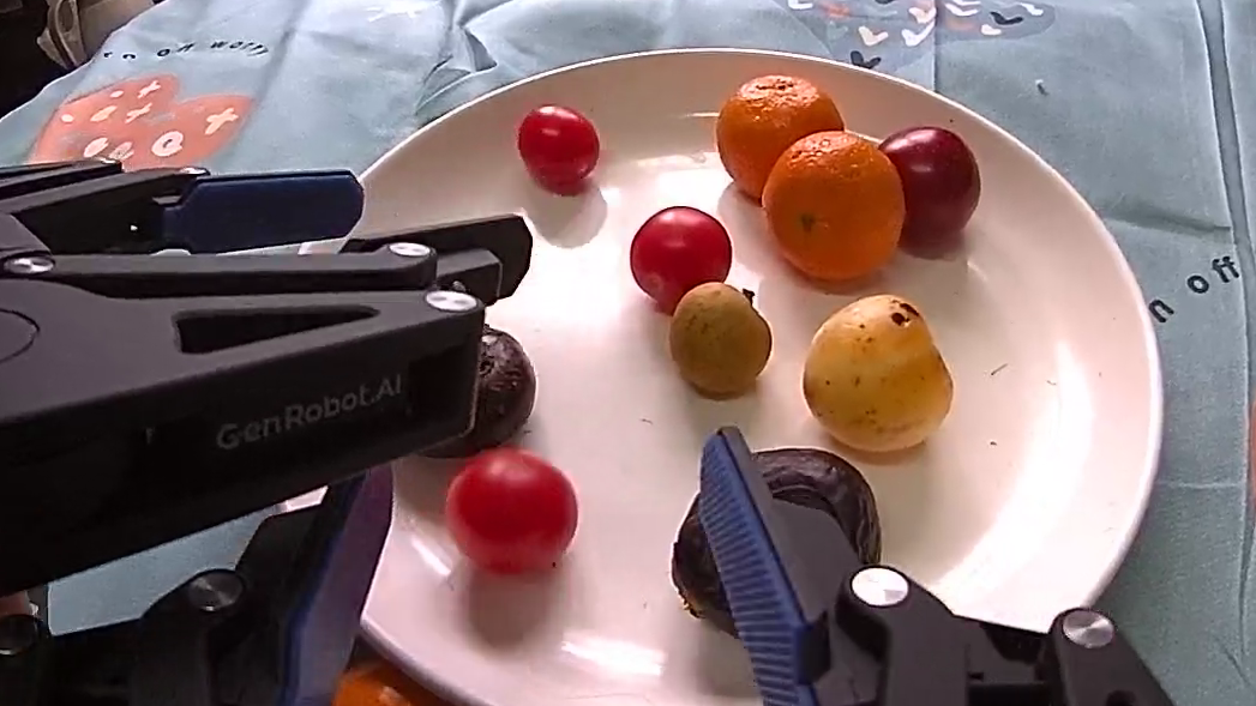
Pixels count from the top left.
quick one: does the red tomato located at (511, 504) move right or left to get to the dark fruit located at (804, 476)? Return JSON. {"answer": "right"}
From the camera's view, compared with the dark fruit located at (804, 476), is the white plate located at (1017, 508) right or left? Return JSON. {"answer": "right"}
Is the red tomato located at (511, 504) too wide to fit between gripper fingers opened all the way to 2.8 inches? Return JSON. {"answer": false}
